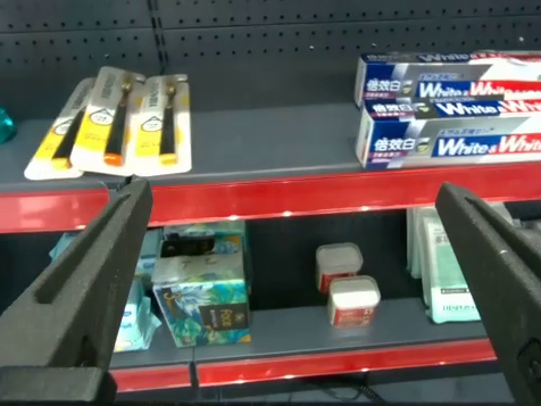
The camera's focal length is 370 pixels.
[request] the depth at the point at (317, 289)? Report lengths in cm. Answer in JSON.
[reply] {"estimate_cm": 74.4}
[request] The point at (23, 52) — depth? Report lengths in cm. Answer in JSON.
[reply] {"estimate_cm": 55.3}
[request] What is the Euclidean distance between the point at (490, 185) and the point at (23, 52)? Report lengths in cm. Answer in JSON.
[reply] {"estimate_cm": 65.6}
[request] What's the straight distance from the point at (317, 289) over to the point at (365, 104)? Report lengths in cm. Answer in JSON.
[reply] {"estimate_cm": 46.2}
